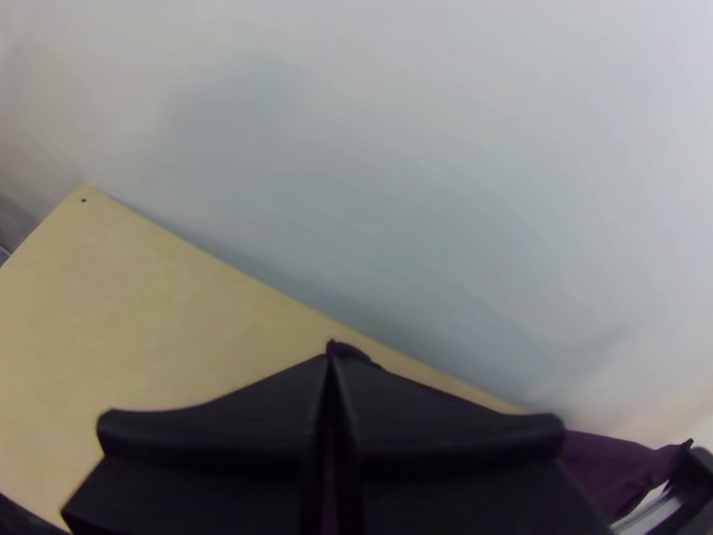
Is the spot at (429, 305) more remote from the camera than the spot at (519, 198)? -> yes
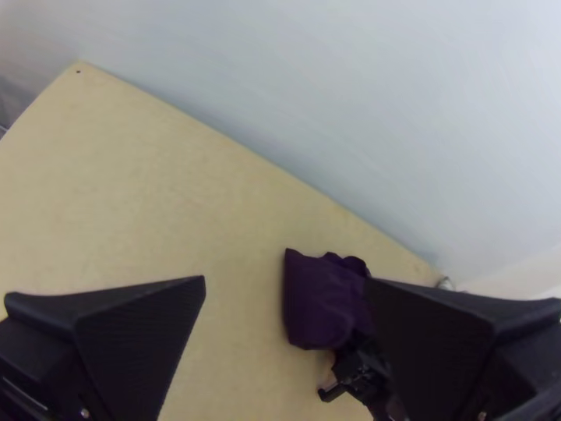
Is the spot at (369, 12) more remote from the camera than the spot at (56, 270)? -> yes
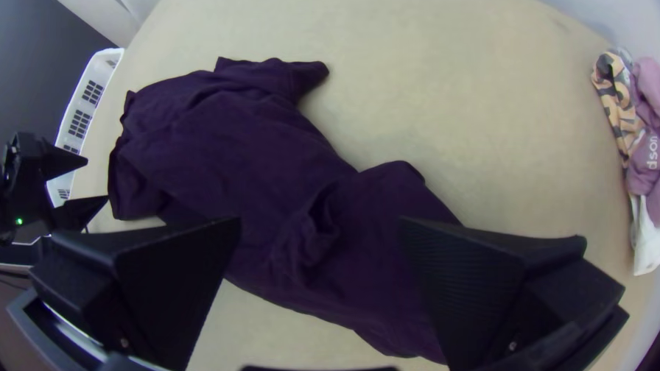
Is the spot at (330, 203) more remote from the camera than the spot at (311, 32)? -> no
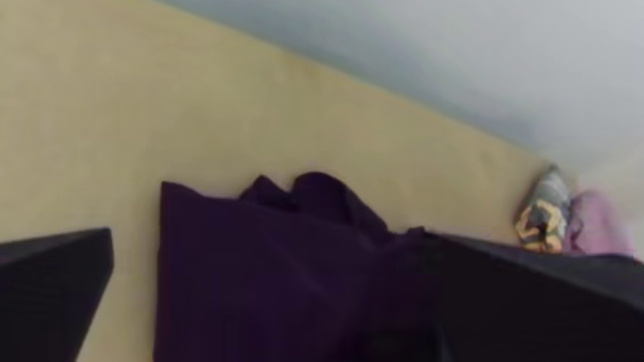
Is the spot at (381, 84) more remote from the camera than the spot at (543, 6)? -> yes
